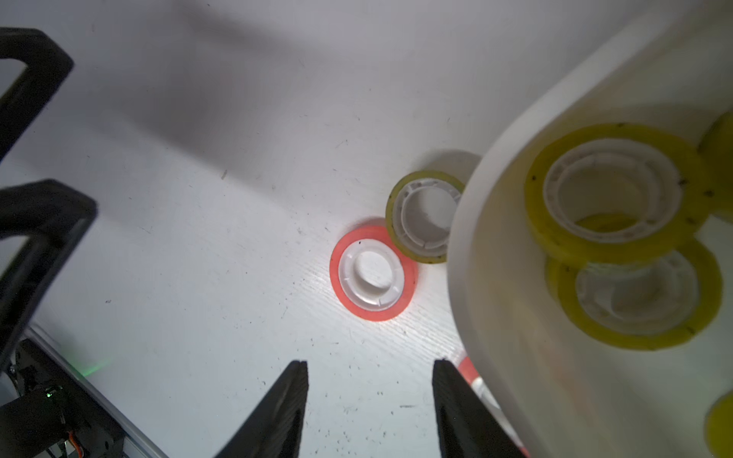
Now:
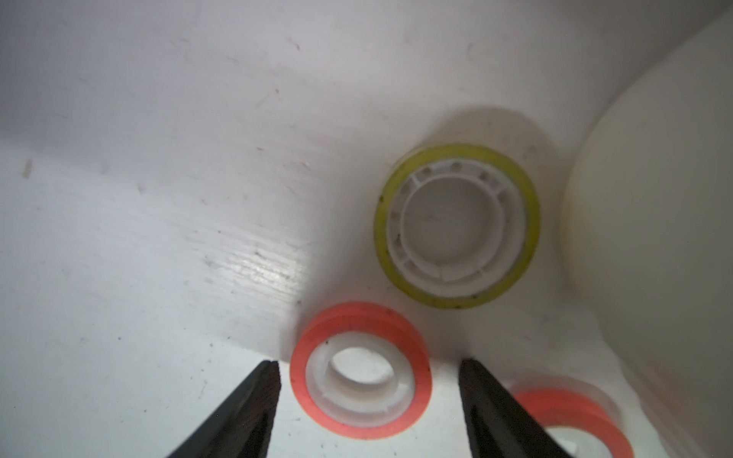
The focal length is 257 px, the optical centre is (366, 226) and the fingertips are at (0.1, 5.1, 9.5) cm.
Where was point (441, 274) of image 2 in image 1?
[424, 245]
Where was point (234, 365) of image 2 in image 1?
[304, 299]
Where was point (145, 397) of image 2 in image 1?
[252, 313]
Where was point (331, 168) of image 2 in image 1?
[369, 181]
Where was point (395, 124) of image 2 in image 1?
[406, 159]
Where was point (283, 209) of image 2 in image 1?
[342, 203]
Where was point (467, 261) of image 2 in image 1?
[440, 241]
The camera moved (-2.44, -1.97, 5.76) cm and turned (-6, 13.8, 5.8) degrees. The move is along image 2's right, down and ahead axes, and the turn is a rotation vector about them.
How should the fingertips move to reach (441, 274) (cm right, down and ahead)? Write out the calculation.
Same point in image 1: (424, 245)
Lens distortion: small
Corrected for the turn = (424, 245) rotated by (6, -13.8, -5.8) degrees = (361, 215)
Parallax in x = 361 - 441 = -80 px
Pixels from centre = 361 - 366 = -5 px
Depth = (focal length × move right - pixels from centre × move ahead) / parallax = (257 × (-2.44) - (-5) × 5.76) / (-80) = (-627.08 - (-28.8)) / (-80) = -598.28 / (-80) = 7.5 cm
Right of the camera = (x - centre x) × depth / focal length = (441 - 366) × 7.5 / 257 = 2.2 cm
Down from the camera = (y - centre y) × depth / focal length = (274 - 226) × 7.5 / 257 = 1.4 cm
From the fingertips = (right, down, depth) - fingertips = (2.2, 1.4, 7.5) - (0.1, 5.1, 9.5) = (2.1, -3.7, -2.0) cm
Between the fingers? no
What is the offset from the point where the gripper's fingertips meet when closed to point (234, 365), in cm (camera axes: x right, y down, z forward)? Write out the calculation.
Same point in image 1: (304, 299)
Lens distortion: small
Corrected for the turn = (304, 299) rotated by (6, -13.8, -5.8) degrees = (243, 285)
Parallax in y = 285 - 365 = -80 px
Pixels from centre = 285 - 226 = 59 px
Depth = (focal length × move down - pixels from centre × move ahead) / parallax = (257 × (-1.97) - 59 × 5.76) / (-80) = (-506.29 - 339.84) / (-80) = -846.13 / (-80) = 10.6 cm
Right of the camera ≈ -5.5 cm
Down from the camera ≈ 5.4 cm
From the fingertips = (right, down, depth) - fingertips = (-5.5, 5.4, 10.6) - (0.1, 5.1, 9.5) = (-5.6, 0.3, 1.1) cm
Between the fingers? no
